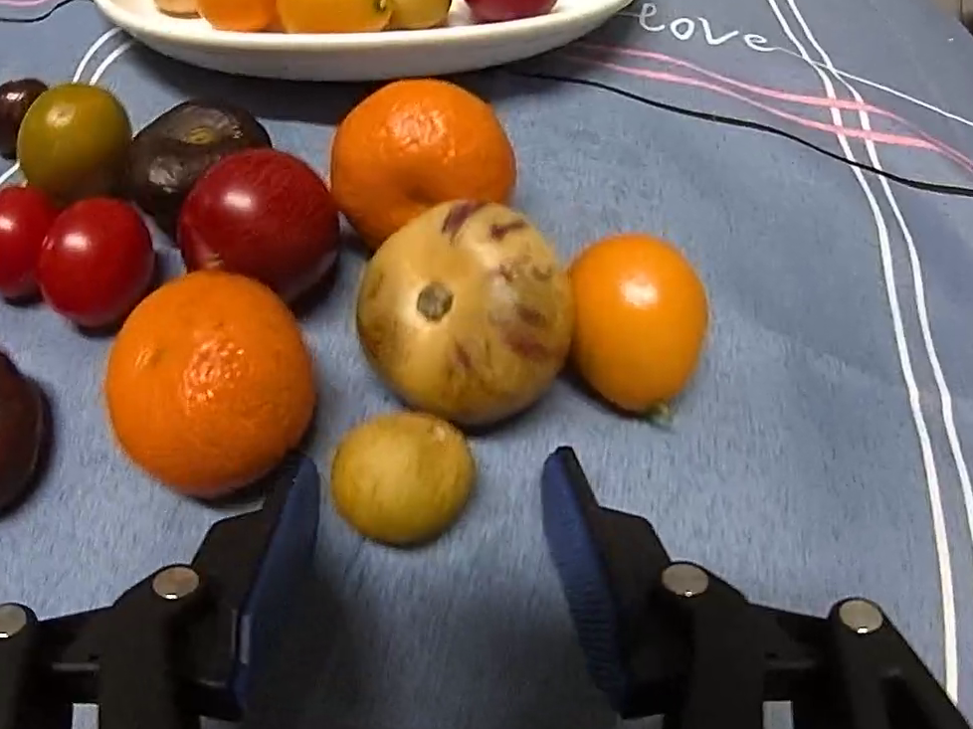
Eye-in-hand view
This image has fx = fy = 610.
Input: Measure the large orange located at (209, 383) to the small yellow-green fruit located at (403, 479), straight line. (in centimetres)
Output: 4 centimetres.
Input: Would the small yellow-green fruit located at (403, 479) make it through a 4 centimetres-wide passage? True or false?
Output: True.
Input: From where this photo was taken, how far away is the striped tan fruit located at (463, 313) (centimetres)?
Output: 11 centimetres.
